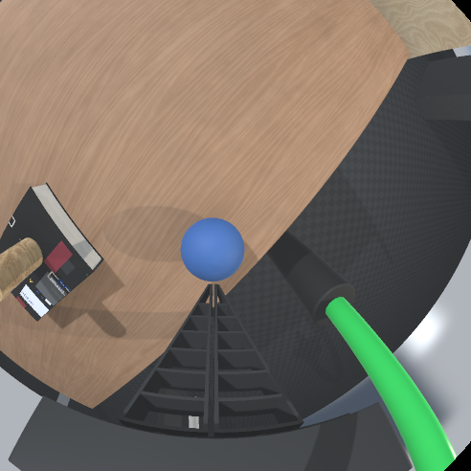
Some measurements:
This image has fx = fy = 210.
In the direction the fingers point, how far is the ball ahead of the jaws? ~18mm
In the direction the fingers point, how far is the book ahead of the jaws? ~30mm
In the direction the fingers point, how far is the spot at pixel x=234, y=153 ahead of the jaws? ~79mm
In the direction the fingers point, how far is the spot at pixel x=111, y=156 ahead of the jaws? ~66mm
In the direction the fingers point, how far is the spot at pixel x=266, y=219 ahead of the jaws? ~88mm
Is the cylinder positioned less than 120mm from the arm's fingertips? no
